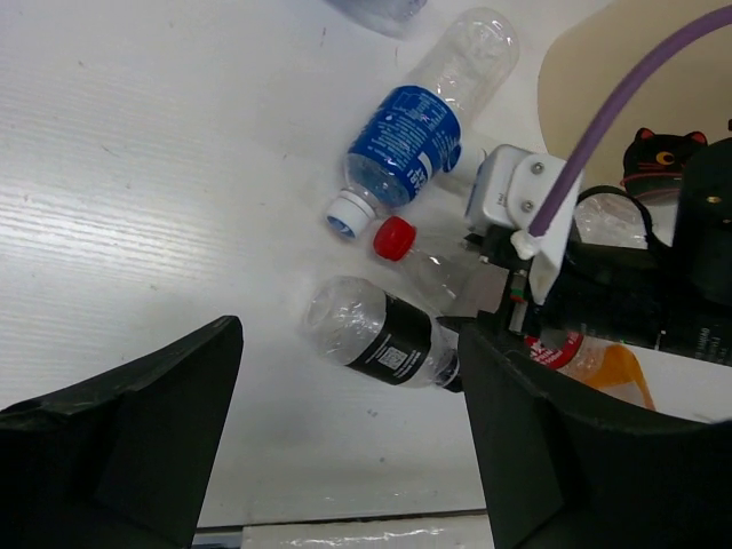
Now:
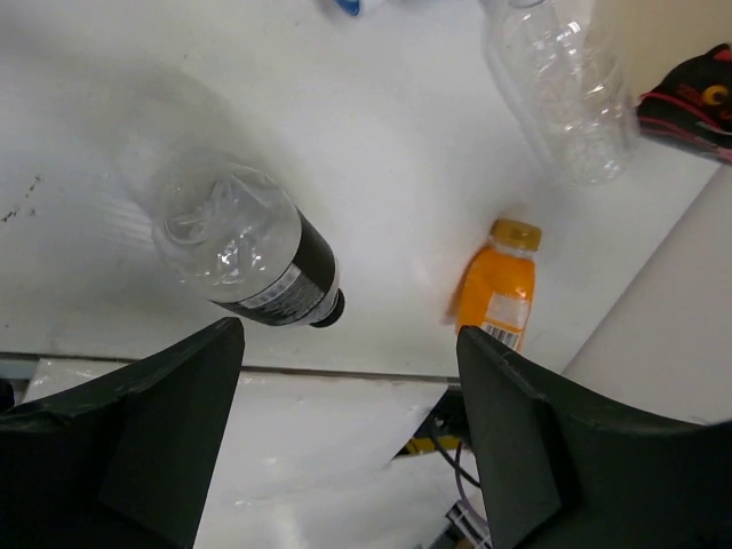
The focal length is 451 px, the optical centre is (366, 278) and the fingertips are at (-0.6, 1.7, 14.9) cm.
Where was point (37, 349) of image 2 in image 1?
[240, 520]
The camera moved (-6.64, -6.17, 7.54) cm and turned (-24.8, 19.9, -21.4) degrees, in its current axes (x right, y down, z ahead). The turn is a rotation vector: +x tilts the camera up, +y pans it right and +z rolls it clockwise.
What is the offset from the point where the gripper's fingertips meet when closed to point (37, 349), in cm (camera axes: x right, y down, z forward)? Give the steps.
Match in image 1: (240, 520)
Lens distortion: small
With the camera's turn undone = (240, 520) rotated by (24.8, -19.9, 21.4) degrees = (17, 235)
Shift in y = 235 − 349 = -114 px
Pixels from centre = 235 − 278 = -43 px
Depth = (focal length × move down − pixels from centre × move ahead) / shift = (451 × (-6.17) − (-43) × 7.54) / (-114) = (-2782.67 − (-324.22)) / (-114) = -2458.45 / (-114) = 21.6 cm
Right of the camera ≈ -16.0 cm
Down from the camera ≈ 3.4 cm
Offset = (right, down, depth) − fingertips = (-16.0, 3.4, 21.6) − (-0.6, 1.7, 14.9) = (-15.4, 1.7, 6.7) cm
Between the fingers? no
